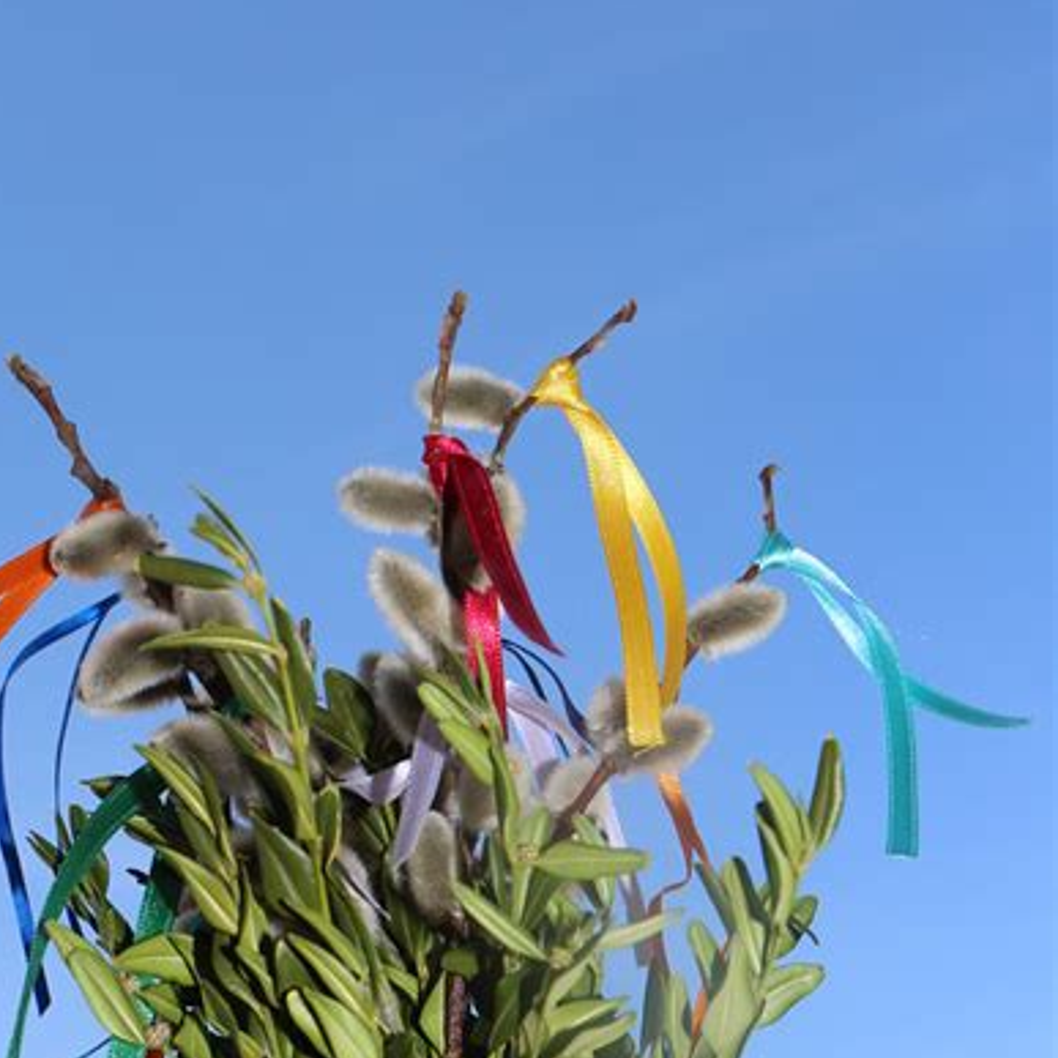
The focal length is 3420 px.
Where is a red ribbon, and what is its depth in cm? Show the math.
Pixel: (493, 559)
Edges: (449, 436), (504, 723)
Size in the image = sqrt((504 - 449)^2 + (723 - 436)^2) = 292 px
Physical size: about 6.6 cm
Distance = focal length * physical size / size in the image = 3420 * 6.6 / 292 = 77.3 cm
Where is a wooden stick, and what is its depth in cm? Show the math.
Pixel: (572, 356)
Edges: (493, 463), (632, 302)
Size in the image = sqrt((632 - 493)^2 + (463 - 302)^2) = 213 px
Physical size: about 4.9 cm
Distance = focal length * physical size / size in the image = 3420 * 4.9 / 213 = 78.7 cm
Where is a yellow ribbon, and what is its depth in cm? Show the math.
Pixel: (621, 556)
Edges: (570, 362), (660, 742)
Size in the image = sqrt((660 - 570)^2 + (742 - 362)^2) = 391 px
Physical size: about 9.0 cm
Distance = focal length * physical size / size in the image = 3420 * 9.0 / 391 = 78.7 cm
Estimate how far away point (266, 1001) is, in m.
0.769
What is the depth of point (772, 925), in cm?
76.6
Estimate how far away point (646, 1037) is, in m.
0.779
